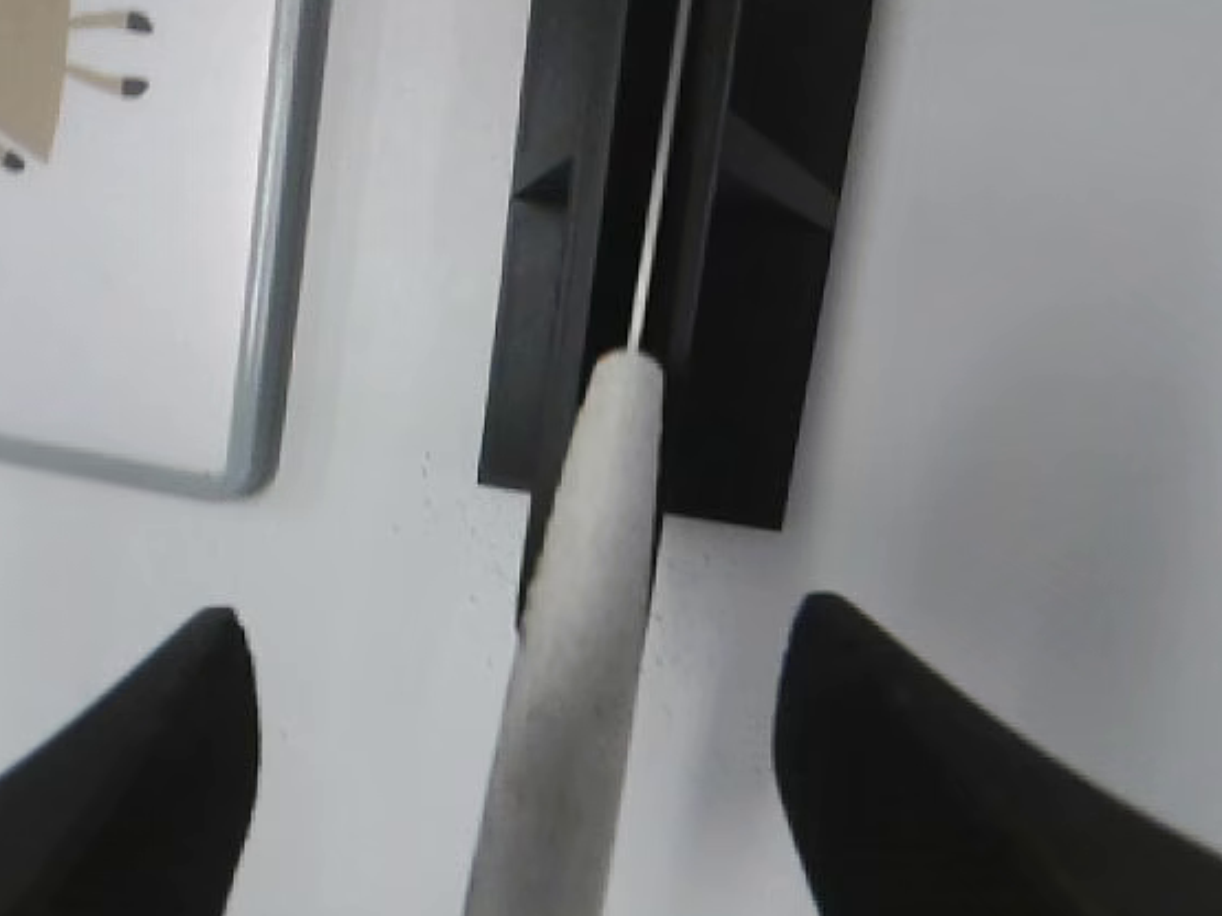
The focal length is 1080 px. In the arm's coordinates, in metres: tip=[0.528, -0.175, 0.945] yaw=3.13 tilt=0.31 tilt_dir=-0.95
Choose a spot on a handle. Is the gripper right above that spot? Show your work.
Handle: at (582, 681)
Where the gripper would land: (537, 652)
Error right in the picture ≈ 0.005 m
Error up in the picture ≈ -0.003 m
Picture right, in the arm's axes = (cos(yaw), sin(yaw)) = (cos(3.13), sin(3.13)) = (-1.000, 0.012)
Picture up, in the arm's axes = (-sin(yaw), cos(yaw)) = (-0.012, -1.000)
Move = error right × picture right + error up × picture up = 0.005 × (-1.000, 0.012) + (-0.003) × (-0.012, -1.000) = (-0.005, 0.003) m
Goal = tip + move = (0.528, -0.175) + (-0.005, 0.003) = (0.523, -0.172) m
Length of the move = √((-0.005)² + 0.003²) = 0.006 m
Lined up (within 0.02 m)? 0.006 < 0.02, so yes
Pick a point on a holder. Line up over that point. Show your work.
Holder: at (758, 241)
Where the gripper would land: (537, 652)
Error right in the picture ≈ 0.031 m
Error up in the picture ≈ 0.053 m
Picture right, in the arm's axes = (cos(yaw), sin(yaw)) = (cos(3.13), sin(3.13)) = (-1.000, 0.012)
Picture up, in the arm's axes = (-sin(yaw), cos(yaw)) = (-0.012, -1.000)
Move = error right × picture right + error up × picture up = 0.031 × (-1.000, 0.012) + 0.053 × (-0.012, -1.000) = (-0.032, -0.053) m
Goal = tip + move = (0.528, -0.175) + (-0.032, -0.053) = (0.496, -0.228) m
Length of the move = √((-0.032)² + (-0.053)²) = 0.062 m
Lined up already (within 0.02 m)? 0.062 ≥ 0.02, so no
